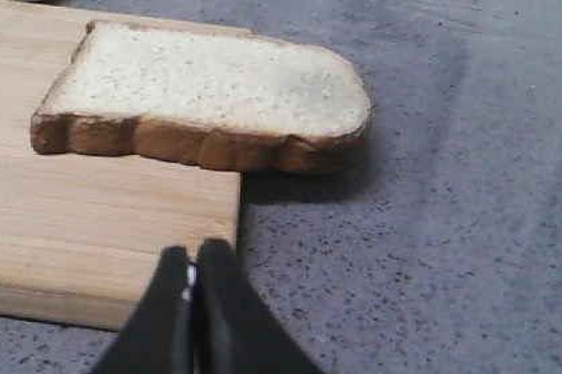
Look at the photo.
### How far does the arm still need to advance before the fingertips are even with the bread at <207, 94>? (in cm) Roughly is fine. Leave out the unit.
17

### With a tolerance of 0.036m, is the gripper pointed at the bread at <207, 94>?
yes

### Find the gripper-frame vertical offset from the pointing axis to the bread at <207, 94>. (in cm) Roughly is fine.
2 down

